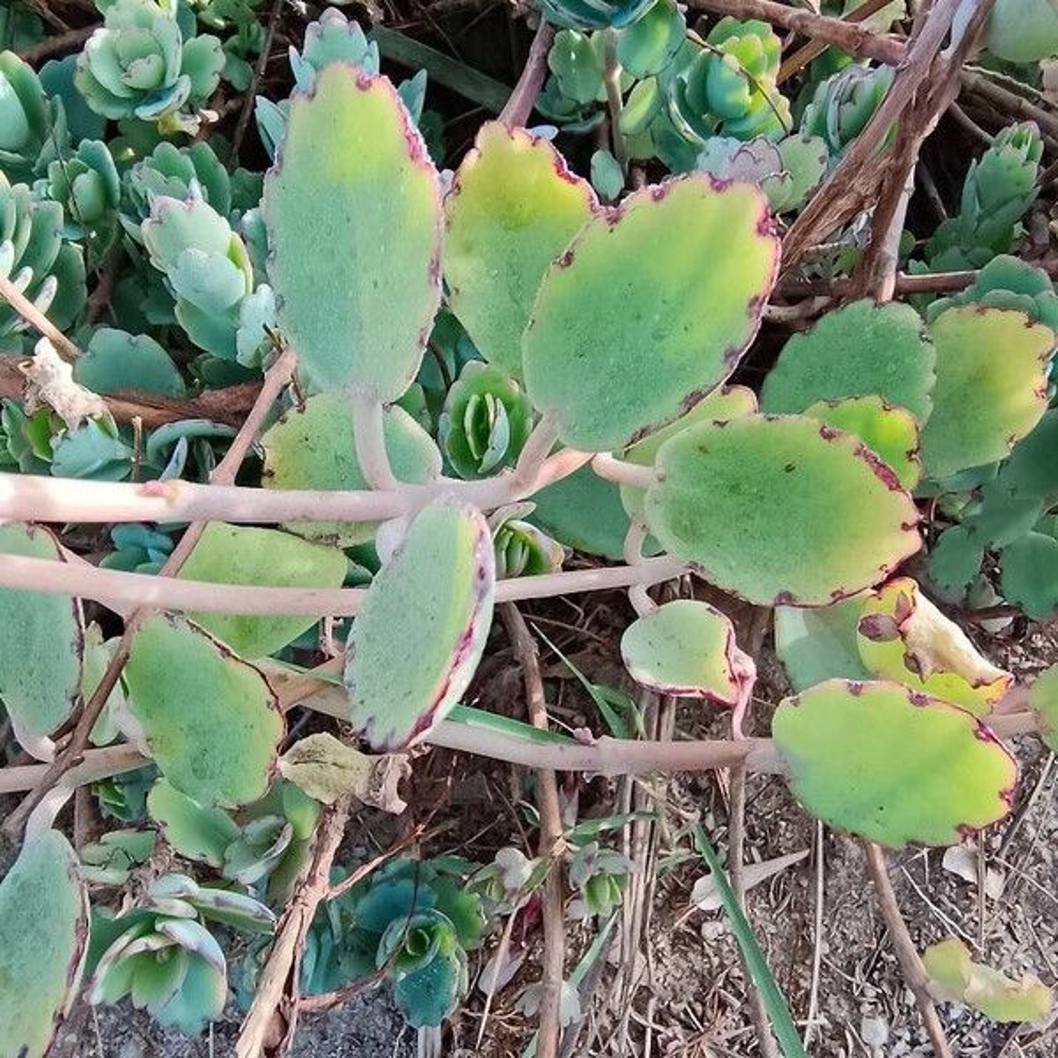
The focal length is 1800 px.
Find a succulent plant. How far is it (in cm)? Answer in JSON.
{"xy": [170, 951], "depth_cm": 40.9}
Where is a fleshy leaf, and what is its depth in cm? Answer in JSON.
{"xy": [355, 237], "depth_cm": 32.8}
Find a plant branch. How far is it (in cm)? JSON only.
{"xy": [291, 946], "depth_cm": 39.7}
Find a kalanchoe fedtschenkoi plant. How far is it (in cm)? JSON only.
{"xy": [401, 937], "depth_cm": 45.5}
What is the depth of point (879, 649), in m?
0.389
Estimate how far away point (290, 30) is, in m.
0.562
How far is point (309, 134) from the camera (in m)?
0.324
